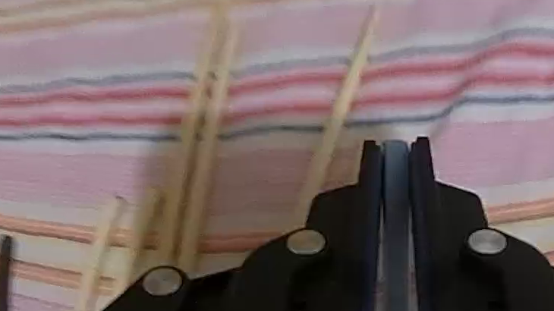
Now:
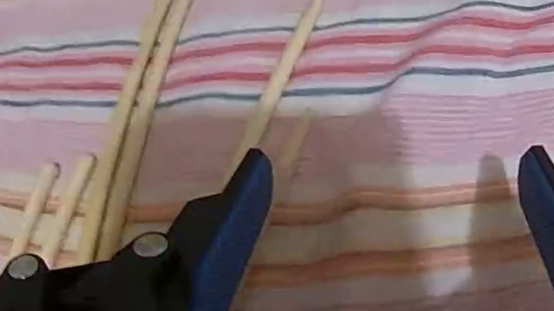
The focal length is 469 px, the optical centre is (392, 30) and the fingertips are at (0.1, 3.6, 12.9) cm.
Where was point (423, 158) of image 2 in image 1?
[479, 180]
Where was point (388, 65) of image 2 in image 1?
[440, 94]
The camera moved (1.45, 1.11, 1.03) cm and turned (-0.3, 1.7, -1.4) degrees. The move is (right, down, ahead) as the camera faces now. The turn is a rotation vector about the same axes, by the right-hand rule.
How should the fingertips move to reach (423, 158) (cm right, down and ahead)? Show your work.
Same point in image 1: (479, 180)
Lens distortion: too large to triangulate
Estimated depth ≈ 14.4 cm
Right of the camera = (x − centre x) × depth / focal length = (423 − 392) × 14.4 / 469 = 1.0 cm
Down from the camera = (y − centre y) × depth / focal length = (158 − 30) × 14.4 / 469 = 3.9 cm
Offset = (right, down, depth) − fingertips = (1.0, 3.9, 14.4) − (0.1, 3.6, 12.9) = (0.9, 0.3, 1.5) cm
Between the fingers? maybe
